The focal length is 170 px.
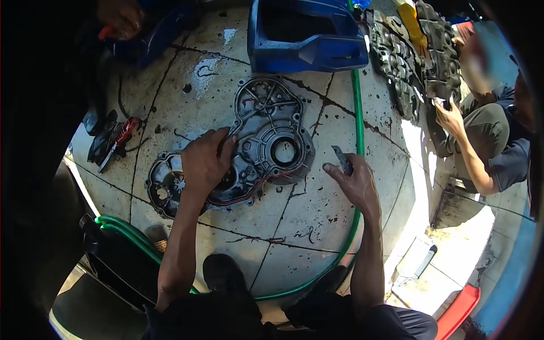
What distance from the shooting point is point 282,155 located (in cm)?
40.4

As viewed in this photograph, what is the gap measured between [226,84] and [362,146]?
0.379 metres

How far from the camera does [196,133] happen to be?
0.350m

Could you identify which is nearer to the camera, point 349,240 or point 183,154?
point 183,154

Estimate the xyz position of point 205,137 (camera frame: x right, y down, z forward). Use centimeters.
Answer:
(-13.0, -7.4, 29.9)

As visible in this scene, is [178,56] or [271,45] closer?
[271,45]

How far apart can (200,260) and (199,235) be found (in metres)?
0.079

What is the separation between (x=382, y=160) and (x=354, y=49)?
0.343 m

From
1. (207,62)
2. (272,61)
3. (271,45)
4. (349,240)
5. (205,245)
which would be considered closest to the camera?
(271,45)

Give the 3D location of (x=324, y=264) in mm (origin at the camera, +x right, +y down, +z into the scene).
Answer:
(159, 285, 501)

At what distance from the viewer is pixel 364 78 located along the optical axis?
408 mm

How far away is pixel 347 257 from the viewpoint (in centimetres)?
49.0

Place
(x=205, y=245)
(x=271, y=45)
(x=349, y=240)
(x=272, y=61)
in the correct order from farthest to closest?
(x=349, y=240)
(x=205, y=245)
(x=272, y=61)
(x=271, y=45)

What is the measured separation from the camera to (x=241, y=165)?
0.363 m

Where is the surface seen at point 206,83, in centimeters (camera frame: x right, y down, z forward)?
(-15.8, -21.4, 33.3)

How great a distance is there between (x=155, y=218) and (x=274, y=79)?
1.456ft

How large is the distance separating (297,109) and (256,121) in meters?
0.100

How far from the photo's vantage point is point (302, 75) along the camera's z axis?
14.75 inches

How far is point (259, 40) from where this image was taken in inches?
9.77

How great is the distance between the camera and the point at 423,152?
0.512 m

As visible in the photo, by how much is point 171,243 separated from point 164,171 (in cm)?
15.0

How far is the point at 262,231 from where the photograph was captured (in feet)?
1.417
